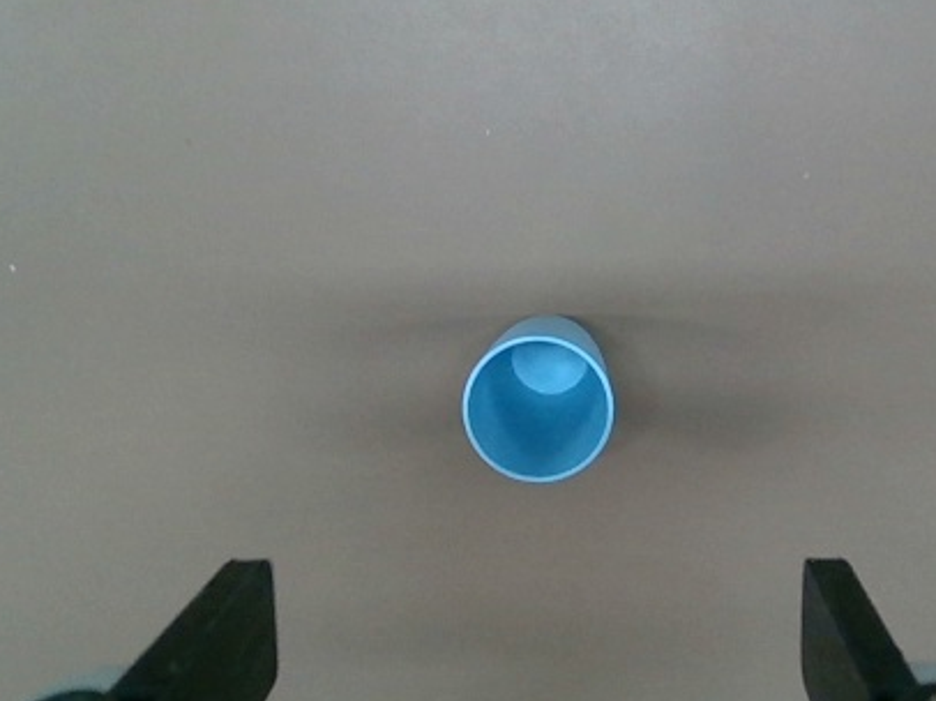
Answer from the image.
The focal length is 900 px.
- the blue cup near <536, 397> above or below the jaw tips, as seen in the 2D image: above
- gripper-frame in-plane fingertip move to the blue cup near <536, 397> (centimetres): 3 to the left and 7 down
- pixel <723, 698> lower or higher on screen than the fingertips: lower
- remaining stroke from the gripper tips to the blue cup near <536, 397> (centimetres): 39
